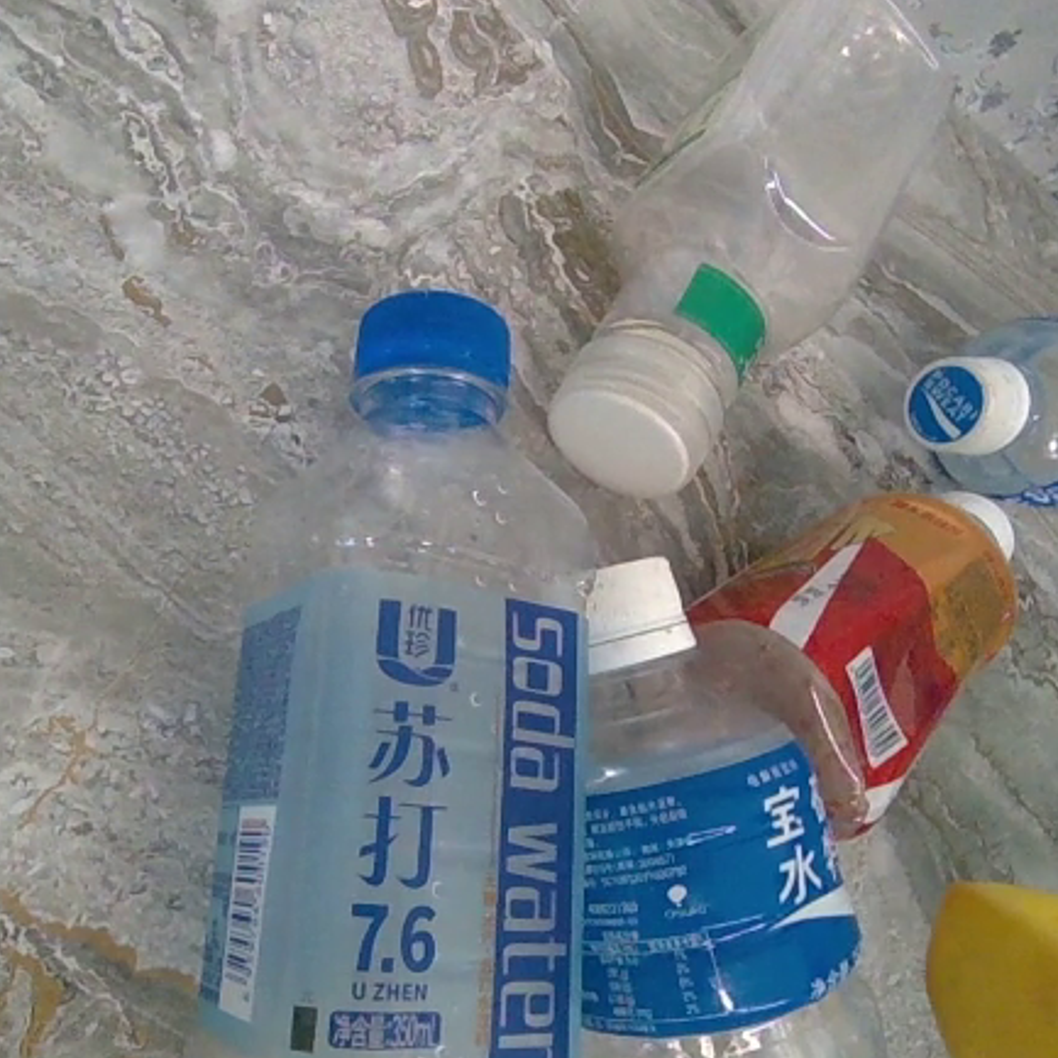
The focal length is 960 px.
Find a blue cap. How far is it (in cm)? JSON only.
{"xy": [436, 331], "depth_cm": 18.6}
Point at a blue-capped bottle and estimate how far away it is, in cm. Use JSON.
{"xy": [394, 937], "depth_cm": 14.0}
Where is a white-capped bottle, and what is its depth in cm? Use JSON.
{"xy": [1056, 411], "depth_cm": 30.0}
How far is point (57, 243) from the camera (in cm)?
19.4
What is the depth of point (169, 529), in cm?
19.4
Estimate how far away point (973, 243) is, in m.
0.402
